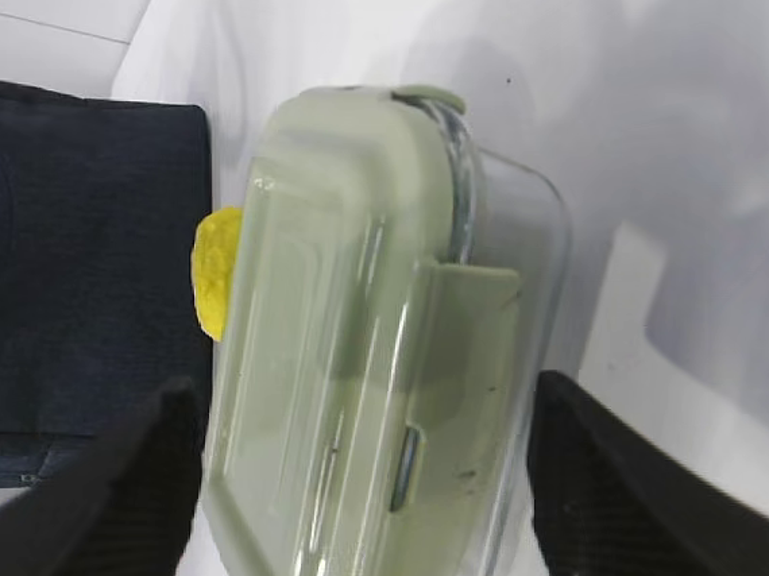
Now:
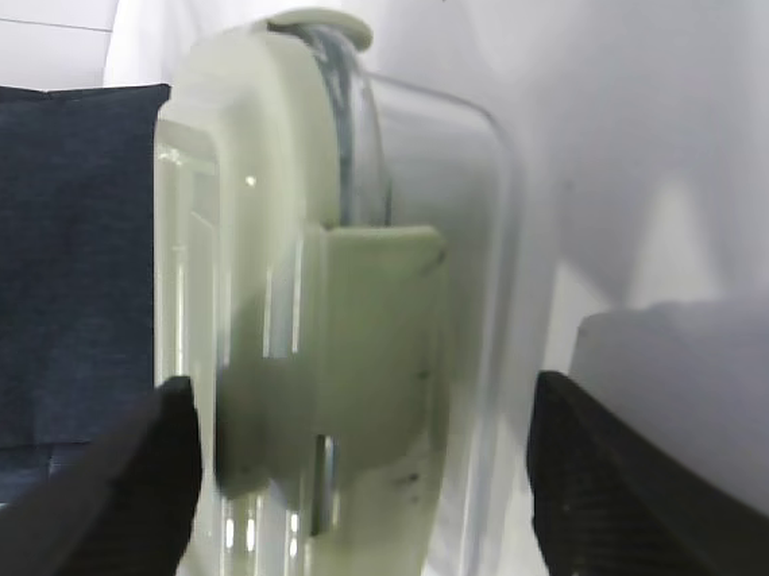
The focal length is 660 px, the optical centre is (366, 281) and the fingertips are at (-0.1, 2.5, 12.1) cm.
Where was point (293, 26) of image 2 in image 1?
[412, 97]
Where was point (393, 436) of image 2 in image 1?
[462, 437]
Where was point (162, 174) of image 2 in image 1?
[255, 203]
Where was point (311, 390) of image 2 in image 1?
[408, 391]
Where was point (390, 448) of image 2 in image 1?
[459, 446]
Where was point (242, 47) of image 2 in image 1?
[370, 111]
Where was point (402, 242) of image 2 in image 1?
[494, 280]
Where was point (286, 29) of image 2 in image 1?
[406, 99]
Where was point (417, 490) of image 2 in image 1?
[473, 484]
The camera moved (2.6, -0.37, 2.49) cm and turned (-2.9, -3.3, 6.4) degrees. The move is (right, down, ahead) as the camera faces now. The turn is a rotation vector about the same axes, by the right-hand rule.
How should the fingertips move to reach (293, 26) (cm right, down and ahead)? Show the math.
Same point in image 1: (412, 97)
Lens distortion: small
Without the rotation = (412, 97) rotated by (2.9, 3.3, -6.4) degrees = (428, 53)
Shift in x = 428 − 293 = 135 px
Pixels from centre = 428 − 366 = 62 px
Depth = (focal length × move right − pixels from centre × move ahead) ÷ shift = (660 × 2.6 − 62 × 2.49) ÷ 135 = (1716 − 154.38) ÷ 135 = 1561.62 ÷ 135 = 11.6 cm
Right of the camera = (x − centre x) × depth ÷ focal length = (293 − 366) × 11.6 ÷ 660 = -1.3 cm
Down from the camera = (y − centre y) × depth ÷ focal length = (26 − 281) × 11.6 ÷ 660 = -4.5 cm
Offset = (right, down, depth) − fingertips = (-1.3, -4.5, 11.6) − (-0.1, 2.5, 12.1) = (-1.2, -7.0, -0.5) cm
Would closing now pinch that exact spot? no
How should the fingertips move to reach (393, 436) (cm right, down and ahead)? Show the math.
Same point in image 1: (462, 437)
Lens distortion: small
Without the rotation = (462, 437) rotated by (2.9, 3.3, -6.4) degrees = (515, 390)
Shift in x = 515 − 393 = 122 px
Pixels from centre = 515 − 366 = 149 px
Depth = (focal length × move right − pixels from centre × move ahead) ÷ shift = (660 × 2.6 − 149 × 2.49) ÷ 122 = (1716 − 371.01) ÷ 122 = 1344.99 ÷ 122 = 11.0 cm
Right of the camera = (x − centre x) × depth ÷ focal length = (393 − 366) × 11.0 ÷ 660 = 0.5 cm
Down from the camera = (y − centre y) × depth ÷ focal length = (436 − 281) × 11.0 ÷ 660 = 2.6 cm
Offset = (right, down, depth) − fingertips = (0.5, 2.6, 11.0) − (-0.1, 2.5, 12.1) = (0.6, 0.1, -1.1) cm
Would closing now pinch that exact spot? yes
